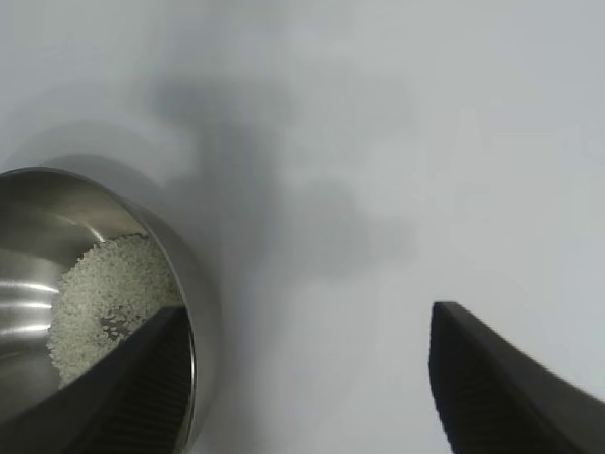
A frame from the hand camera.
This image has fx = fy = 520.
closer to camera (point x=77, y=303 vs point x=547, y=252): point x=547, y=252
lens-to-point x=254, y=236 distance: 32.0 cm
depth reading for point x=523, y=176: 27.9 cm
greater camera distance (point x=341, y=203, point x=116, y=91): point x=116, y=91
range to point x=553, y=190: 27.4 cm
spatial distance point x=341, y=203 to point x=547, y=252: 11.2 cm
